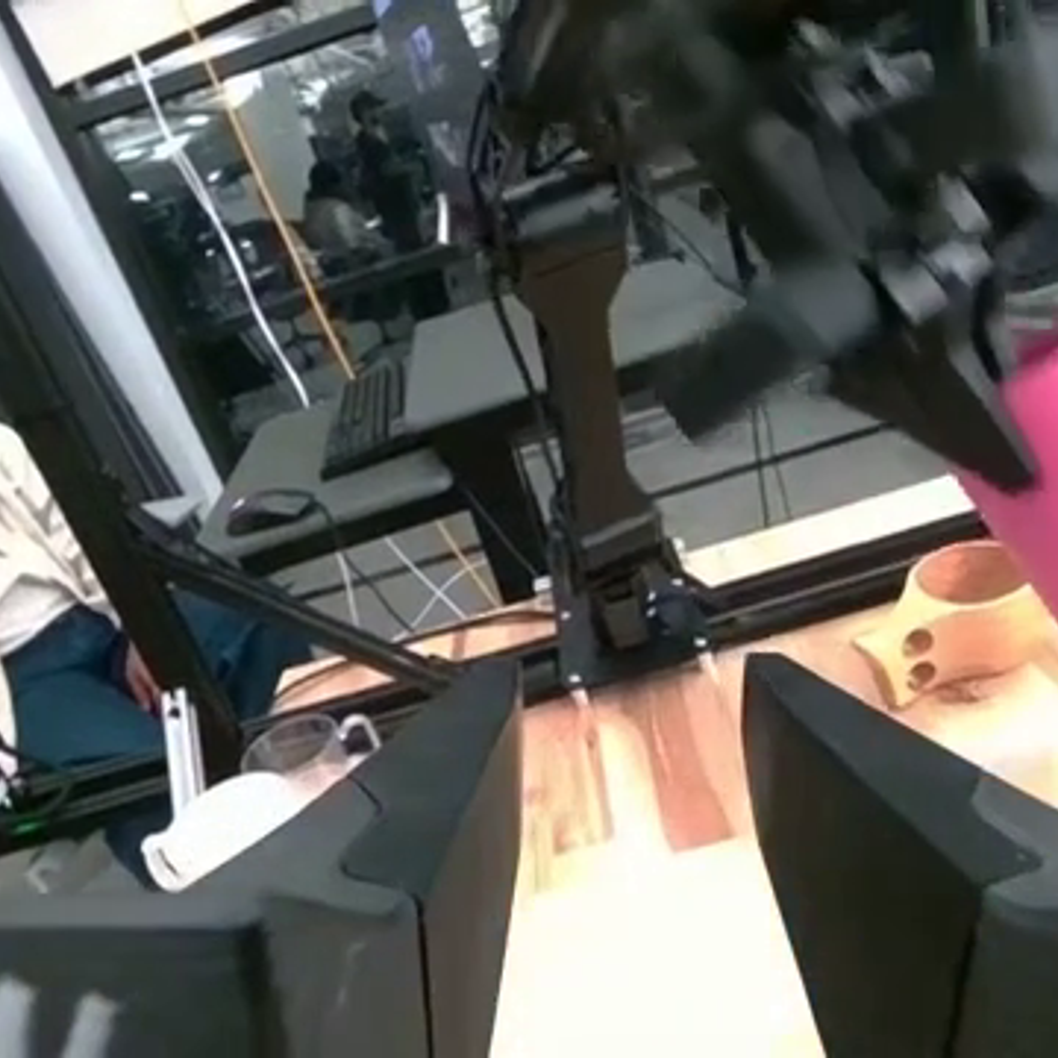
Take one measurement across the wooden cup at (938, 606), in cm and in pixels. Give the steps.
Real size ≈ 9.0 cm
Endpoints: (917, 564), (974, 677)
Apparent size = √((974 − 917)² + (677 − 564)²) = 127 px
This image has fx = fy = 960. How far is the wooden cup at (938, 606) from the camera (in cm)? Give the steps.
Distance from the camera = focal length × real size / apparent size = 960 × 9.0 / 127 = 68.0 cm
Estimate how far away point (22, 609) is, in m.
1.673
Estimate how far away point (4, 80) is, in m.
3.425
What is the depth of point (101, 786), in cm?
87.2
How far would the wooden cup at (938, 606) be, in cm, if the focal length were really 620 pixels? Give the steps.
Distance from the camera = focal length × real size / apparent size = 620 × 9.0 / 127 = 43.9 cm
